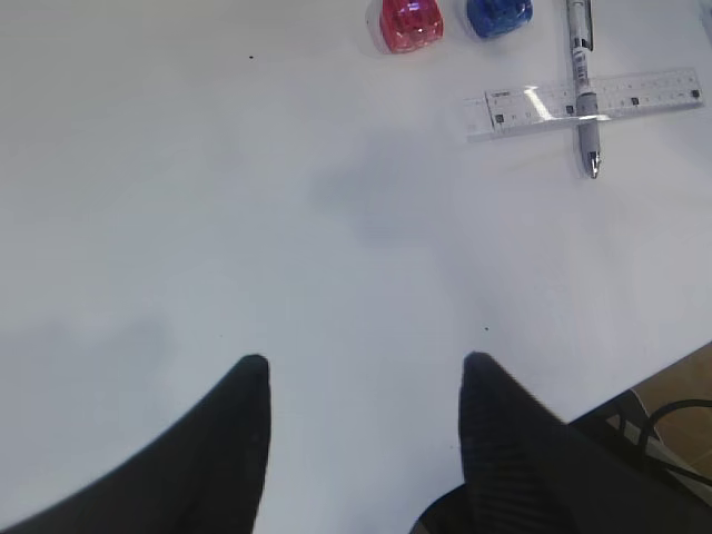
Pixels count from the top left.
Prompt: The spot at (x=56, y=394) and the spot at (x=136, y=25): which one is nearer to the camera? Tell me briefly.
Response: It's the spot at (x=56, y=394).

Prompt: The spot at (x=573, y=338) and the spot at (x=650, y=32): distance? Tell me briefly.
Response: That's roughly 8.7in.

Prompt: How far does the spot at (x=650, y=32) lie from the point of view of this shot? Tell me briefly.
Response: Estimated at 15.0in.

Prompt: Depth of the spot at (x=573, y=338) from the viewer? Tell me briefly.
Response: That's 13.1in.

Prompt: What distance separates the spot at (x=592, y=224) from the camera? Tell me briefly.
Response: About 13.7in.

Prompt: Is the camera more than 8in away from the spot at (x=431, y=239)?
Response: yes

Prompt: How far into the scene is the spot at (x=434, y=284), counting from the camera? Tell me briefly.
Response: Depth: 13.1in.

